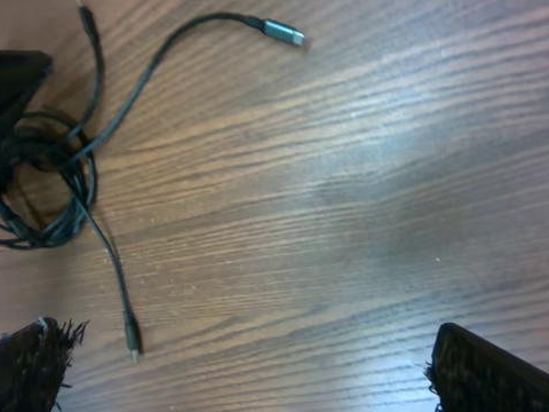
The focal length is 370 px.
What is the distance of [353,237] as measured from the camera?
0.273 m

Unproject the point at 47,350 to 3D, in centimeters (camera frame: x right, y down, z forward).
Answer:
(-5.2, 3.3, 8.2)

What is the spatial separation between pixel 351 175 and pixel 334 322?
0.112 m

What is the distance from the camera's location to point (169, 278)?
330 mm

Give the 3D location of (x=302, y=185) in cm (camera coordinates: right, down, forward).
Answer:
(2.1, -1.5, 28.0)

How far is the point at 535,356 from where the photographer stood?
24.6 centimetres

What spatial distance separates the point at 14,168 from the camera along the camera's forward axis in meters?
0.375

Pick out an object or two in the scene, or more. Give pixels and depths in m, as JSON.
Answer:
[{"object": "silver plug", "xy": [286, 32], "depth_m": 0.261}, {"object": "small plug", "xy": [130, 337], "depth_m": 0.348}]

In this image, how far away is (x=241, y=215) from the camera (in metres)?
0.299

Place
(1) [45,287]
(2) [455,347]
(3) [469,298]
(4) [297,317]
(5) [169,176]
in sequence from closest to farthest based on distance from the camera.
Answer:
(2) [455,347]
(3) [469,298]
(4) [297,317]
(5) [169,176]
(1) [45,287]

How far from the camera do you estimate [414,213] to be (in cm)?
25.8

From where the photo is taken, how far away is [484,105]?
0.236m

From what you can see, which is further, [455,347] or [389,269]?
[389,269]

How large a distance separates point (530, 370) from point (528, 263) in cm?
20.3

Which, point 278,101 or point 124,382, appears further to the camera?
point 124,382

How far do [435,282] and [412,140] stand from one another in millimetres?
98

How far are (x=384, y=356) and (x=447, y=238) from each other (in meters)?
0.098

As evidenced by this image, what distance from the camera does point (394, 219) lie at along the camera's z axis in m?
0.262
